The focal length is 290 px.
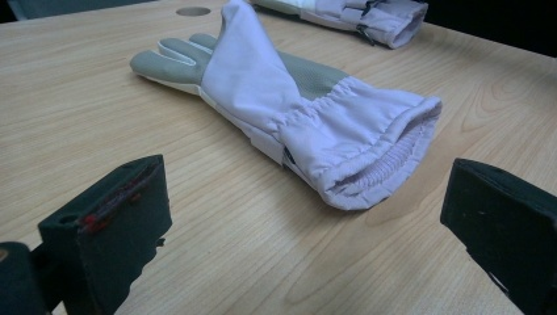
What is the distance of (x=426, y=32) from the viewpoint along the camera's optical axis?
0.39m

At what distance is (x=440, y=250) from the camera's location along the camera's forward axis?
14.0cm

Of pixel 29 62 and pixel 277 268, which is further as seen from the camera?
pixel 29 62

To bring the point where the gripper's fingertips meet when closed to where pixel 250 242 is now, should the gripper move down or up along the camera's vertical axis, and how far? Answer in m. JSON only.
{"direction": "down", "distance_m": 0.034}

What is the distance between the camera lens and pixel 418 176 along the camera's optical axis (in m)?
0.18

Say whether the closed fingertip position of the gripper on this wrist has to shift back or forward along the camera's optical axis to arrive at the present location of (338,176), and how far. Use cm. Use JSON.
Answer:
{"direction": "forward", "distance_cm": 2.2}

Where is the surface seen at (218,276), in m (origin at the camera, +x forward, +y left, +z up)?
(0.126, 0.027, -0.053)

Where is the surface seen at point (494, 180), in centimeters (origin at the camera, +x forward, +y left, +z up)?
(7.3, -5.6, -0.6)

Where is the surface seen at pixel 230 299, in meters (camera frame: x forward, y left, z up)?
(0.119, 0.020, -0.060)

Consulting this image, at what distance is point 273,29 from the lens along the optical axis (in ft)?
1.22

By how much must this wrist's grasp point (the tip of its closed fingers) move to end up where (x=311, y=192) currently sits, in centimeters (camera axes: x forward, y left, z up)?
(5.2, -1.0, -1.3)

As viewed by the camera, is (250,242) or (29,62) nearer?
(250,242)

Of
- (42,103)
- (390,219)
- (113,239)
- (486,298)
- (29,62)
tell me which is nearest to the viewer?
(113,239)

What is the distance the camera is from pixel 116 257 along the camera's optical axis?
6.3 centimetres

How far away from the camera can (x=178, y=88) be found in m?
0.23

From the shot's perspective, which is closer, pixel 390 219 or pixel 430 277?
pixel 430 277

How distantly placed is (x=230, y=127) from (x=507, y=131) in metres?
0.21

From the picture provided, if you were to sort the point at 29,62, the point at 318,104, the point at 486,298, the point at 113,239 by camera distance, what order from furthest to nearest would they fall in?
the point at 29,62, the point at 318,104, the point at 486,298, the point at 113,239

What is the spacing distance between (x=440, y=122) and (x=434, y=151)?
1.61 inches

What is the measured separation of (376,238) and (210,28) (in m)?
0.34

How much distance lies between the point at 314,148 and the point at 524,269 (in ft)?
0.31

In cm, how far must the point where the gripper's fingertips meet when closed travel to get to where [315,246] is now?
4.5

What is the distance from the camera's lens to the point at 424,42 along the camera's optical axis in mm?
357

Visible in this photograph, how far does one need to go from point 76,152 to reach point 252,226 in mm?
127

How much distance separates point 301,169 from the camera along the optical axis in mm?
152

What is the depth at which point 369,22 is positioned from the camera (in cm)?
33.2
